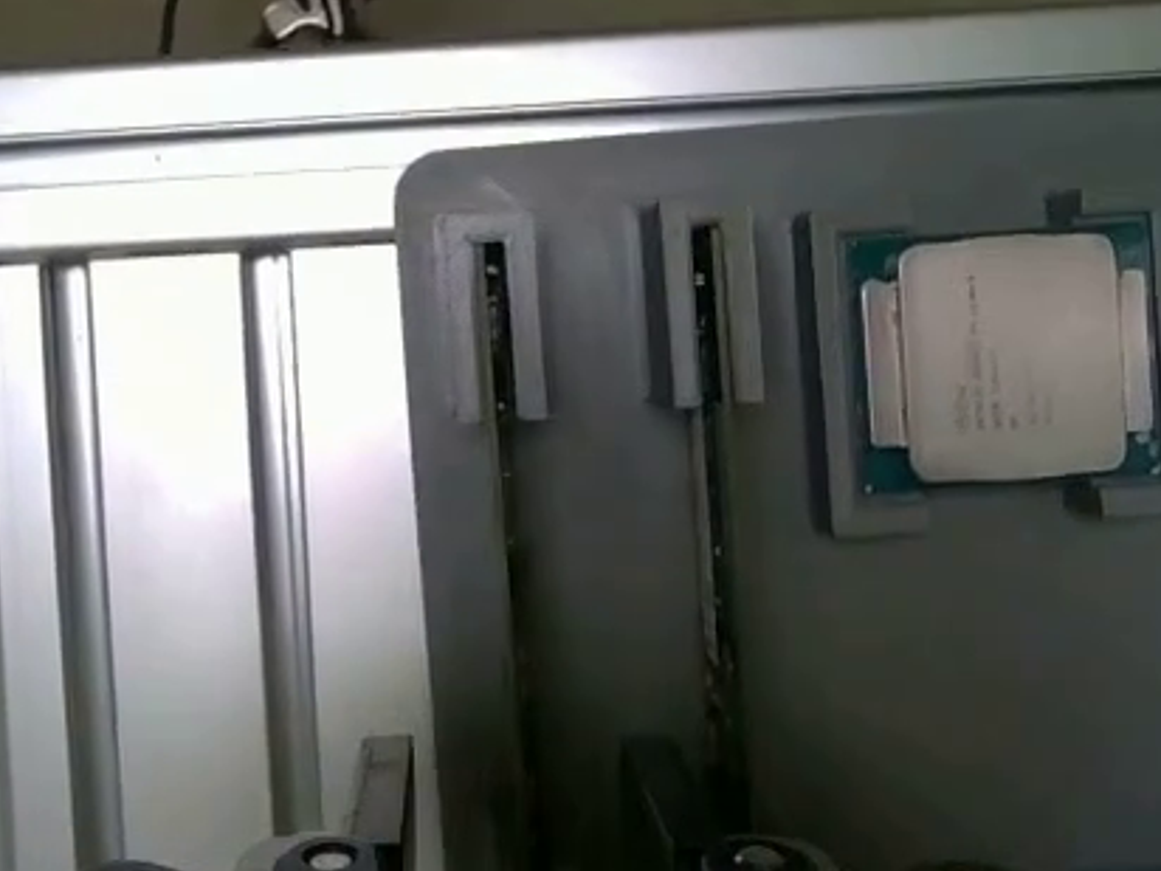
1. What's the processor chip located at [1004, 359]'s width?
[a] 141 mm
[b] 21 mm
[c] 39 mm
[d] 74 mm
c
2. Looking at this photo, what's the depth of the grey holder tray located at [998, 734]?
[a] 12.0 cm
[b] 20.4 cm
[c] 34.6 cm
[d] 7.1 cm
b
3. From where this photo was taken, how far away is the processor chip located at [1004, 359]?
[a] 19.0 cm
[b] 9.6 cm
a
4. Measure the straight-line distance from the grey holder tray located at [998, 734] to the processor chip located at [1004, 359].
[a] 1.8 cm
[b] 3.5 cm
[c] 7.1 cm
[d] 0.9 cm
c
